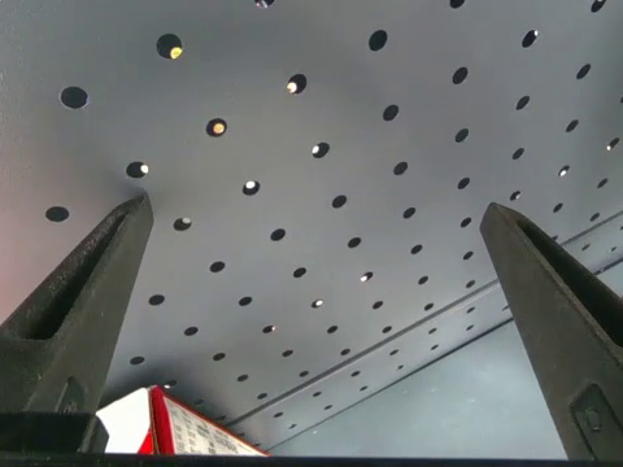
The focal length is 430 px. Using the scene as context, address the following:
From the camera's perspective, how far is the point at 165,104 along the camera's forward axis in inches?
4.06

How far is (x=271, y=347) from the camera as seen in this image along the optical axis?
195 millimetres

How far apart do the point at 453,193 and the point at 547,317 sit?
0.09 m

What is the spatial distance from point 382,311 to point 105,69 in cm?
16.3

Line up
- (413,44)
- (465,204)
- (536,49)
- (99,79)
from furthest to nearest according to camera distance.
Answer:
(465,204)
(536,49)
(413,44)
(99,79)

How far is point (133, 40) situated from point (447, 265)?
0.17m

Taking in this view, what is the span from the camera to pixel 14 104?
0.291ft

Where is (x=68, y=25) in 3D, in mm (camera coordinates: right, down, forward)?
(-50, -43, 84)

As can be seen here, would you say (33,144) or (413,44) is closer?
(33,144)

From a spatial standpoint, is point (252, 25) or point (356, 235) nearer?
point (252, 25)

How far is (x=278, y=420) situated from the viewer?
24.3cm

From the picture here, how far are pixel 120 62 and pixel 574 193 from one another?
0.670ft

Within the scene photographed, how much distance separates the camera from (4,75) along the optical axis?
3.32 inches

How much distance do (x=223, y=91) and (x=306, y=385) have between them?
17.0cm

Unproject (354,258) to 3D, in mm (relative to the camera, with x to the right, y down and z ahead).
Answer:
(18, 10, 176)

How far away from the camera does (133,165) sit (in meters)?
0.11

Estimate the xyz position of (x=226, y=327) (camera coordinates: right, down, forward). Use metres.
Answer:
(-0.035, 0.039, 0.173)

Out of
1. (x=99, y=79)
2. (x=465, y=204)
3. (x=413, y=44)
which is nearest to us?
(x=99, y=79)

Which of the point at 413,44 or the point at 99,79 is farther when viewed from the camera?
the point at 413,44

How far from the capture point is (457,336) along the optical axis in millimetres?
262

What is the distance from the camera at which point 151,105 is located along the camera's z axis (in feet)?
0.33

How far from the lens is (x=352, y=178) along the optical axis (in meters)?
0.15
